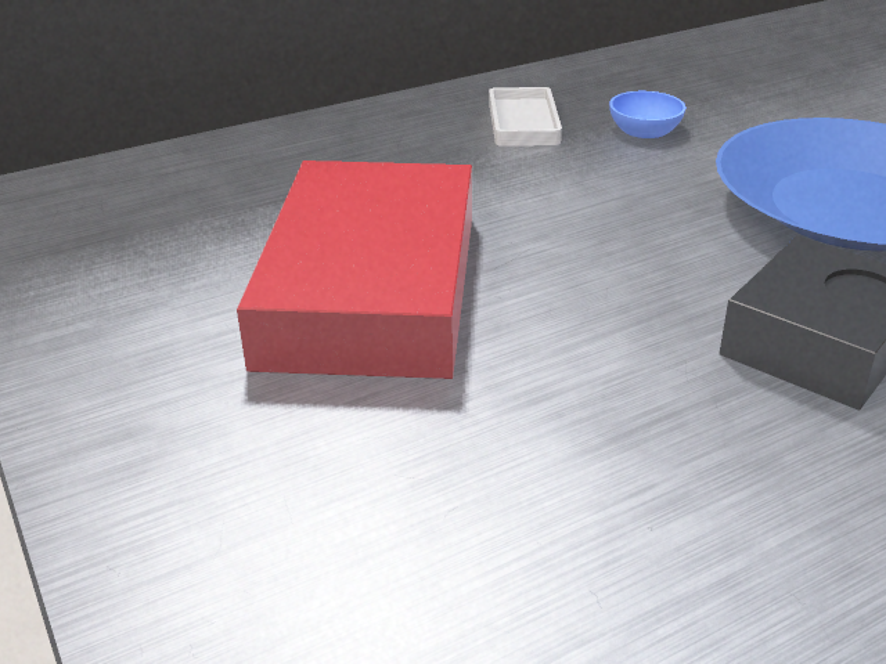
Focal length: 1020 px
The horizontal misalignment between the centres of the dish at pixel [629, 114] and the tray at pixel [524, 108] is 8.9 centimeters.
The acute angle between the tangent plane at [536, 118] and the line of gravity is 90°.
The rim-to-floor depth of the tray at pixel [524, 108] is 0.8 centimeters.
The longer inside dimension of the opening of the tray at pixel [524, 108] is 7.6 centimeters.
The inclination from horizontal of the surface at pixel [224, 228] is 0°.
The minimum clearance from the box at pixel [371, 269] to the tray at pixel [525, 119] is 11.2 centimeters.
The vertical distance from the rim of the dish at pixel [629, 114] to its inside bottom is 1.5 centimeters.
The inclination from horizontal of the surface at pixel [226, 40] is 90°.
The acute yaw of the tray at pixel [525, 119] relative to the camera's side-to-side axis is 89°.
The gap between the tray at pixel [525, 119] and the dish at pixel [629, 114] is 3.8 centimeters.
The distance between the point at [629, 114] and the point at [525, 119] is 7.8 centimeters.
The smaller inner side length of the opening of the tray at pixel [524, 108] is 4.1 centimeters.
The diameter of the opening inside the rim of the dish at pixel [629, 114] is 5.1 centimeters.
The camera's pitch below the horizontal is 35°.
